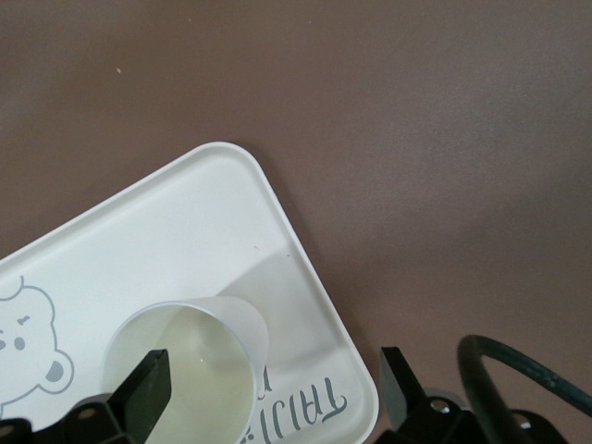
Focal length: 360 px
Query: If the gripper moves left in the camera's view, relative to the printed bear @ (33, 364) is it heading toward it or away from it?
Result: toward it
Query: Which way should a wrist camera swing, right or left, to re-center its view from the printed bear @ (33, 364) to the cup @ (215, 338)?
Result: right
